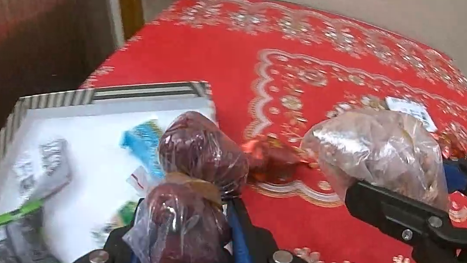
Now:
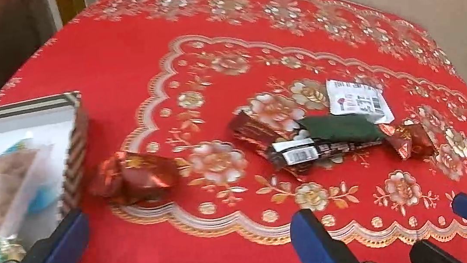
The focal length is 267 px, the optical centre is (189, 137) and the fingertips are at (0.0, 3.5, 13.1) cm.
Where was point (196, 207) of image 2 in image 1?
[316, 184]
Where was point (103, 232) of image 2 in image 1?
[247, 202]
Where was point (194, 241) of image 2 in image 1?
[321, 210]
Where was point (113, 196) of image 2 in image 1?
[259, 171]
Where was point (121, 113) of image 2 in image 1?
[234, 107]
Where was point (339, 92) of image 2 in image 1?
[397, 106]
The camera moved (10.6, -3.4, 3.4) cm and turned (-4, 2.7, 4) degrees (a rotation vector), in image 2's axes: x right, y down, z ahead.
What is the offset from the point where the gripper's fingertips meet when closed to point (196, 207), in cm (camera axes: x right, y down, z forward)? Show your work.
In image 1: (316, 184)
Lens distortion: too large to triangulate
Estimated depth ≈ 20.2 cm
Right of the camera = (x − centre x) × depth / focal length = (196 − 189) × 20.2 / 267 = 0.5 cm
Down from the camera = (y − centre y) × depth / focal length = (207 − 137) × 20.2 / 267 = 5.3 cm
Offset = (right, down, depth) − fingertips = (0.5, 5.3, 20.2) − (0.0, 3.5, 13.1) = (0.5, 1.8, 7.1) cm
If I closed now, would that point be between the fingertips? no
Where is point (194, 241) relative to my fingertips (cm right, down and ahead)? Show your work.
In image 1: (321, 210)
Lens distortion: too large to triangulate
Estimated depth ≈ 18.4 cm
Right of the camera ≈ 0.4 cm
Down from the camera ≈ 7.5 cm
Offset = (right, down, depth) − fingertips = (0.4, 7.5, 18.4) − (0.0, 3.5, 13.1) = (0.4, 4.0, 5.3) cm
If I closed now, would that point be between the fingertips? no
